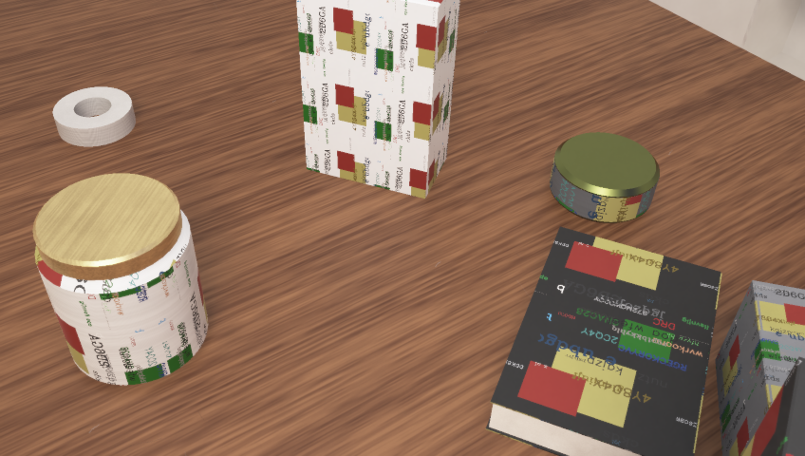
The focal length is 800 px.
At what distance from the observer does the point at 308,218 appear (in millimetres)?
634

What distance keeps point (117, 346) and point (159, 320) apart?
0.030 metres

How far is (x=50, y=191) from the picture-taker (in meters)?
0.648

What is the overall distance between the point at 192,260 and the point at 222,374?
81 millimetres

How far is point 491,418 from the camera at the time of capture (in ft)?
1.595

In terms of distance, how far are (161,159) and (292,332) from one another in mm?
232

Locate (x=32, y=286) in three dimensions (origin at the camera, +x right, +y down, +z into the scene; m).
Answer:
(-0.265, 0.042, 0.569)

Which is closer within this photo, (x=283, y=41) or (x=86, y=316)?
(x=86, y=316)

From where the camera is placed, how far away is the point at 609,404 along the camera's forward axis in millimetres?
474

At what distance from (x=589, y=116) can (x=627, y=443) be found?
0.381 meters

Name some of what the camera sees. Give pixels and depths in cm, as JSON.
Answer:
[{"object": "jar", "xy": [121, 277], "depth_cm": 44.8}]

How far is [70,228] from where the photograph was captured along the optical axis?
45.5 cm

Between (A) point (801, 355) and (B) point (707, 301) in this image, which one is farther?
(B) point (707, 301)

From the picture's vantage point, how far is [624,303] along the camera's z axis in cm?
53.6

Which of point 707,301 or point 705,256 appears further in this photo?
point 705,256

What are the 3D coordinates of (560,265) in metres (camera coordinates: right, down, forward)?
(0.112, 0.026, 0.561)

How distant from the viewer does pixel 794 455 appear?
23.5 cm

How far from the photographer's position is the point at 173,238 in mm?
463
